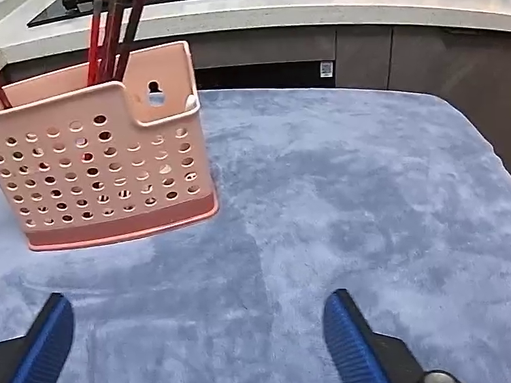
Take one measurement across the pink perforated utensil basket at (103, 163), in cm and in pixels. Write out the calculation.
True size ≈ 16.0 cm
Edge pixels: (72, 67), (114, 242)
Apparent size = sqrt((114 - 72)^2 + (242 - 67)^2) = 180 px
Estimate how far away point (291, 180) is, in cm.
39.3
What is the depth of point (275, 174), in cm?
40.6
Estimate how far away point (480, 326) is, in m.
0.240
